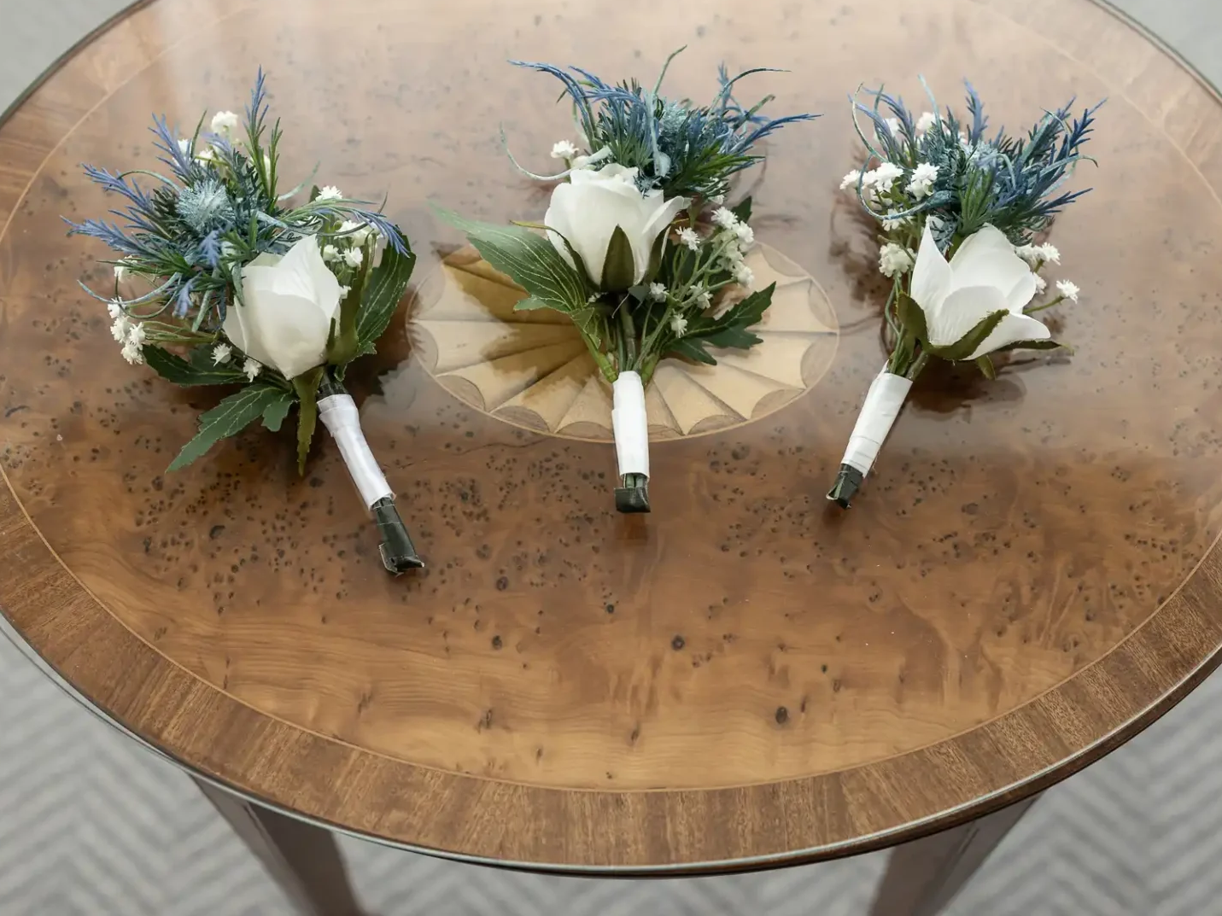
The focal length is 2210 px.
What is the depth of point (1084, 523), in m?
0.708
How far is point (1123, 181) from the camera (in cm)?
79.4
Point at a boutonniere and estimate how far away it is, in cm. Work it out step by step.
Position in the image: (254, 292)
Edge pixels: (155, 120), (421, 563)
Apparent span = √((421 - 155)² + (563 - 120)²) = 517 px
Real span ≈ 16.5 cm
Depth = focal length · real span / apparent span = 2210 · 16.5 / 517 = 70.5 cm
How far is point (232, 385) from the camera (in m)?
0.729
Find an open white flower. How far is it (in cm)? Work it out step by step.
Position in the image: (285, 308)
Edge pixels: (269, 366), (308, 236)
Apparent span = √((308 - 269)² + (366 - 236)²) = 136 px
Real span ≈ 4.3 cm
Depth = focal length · real span / apparent span = 2210 · 4.3 / 136 = 69.9 cm
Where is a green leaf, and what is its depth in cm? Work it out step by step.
Position in the image: (528, 263)
Edge pixels: (436, 207), (590, 310)
Apparent span = √((590 - 436)² + (310 - 207)²) = 185 px
Real span ≈ 6.2 cm
Depth = focal length · real span / apparent span = 2210 · 6.2 / 185 = 74.1 cm
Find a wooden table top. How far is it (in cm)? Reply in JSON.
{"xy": [503, 477], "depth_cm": 71.6}
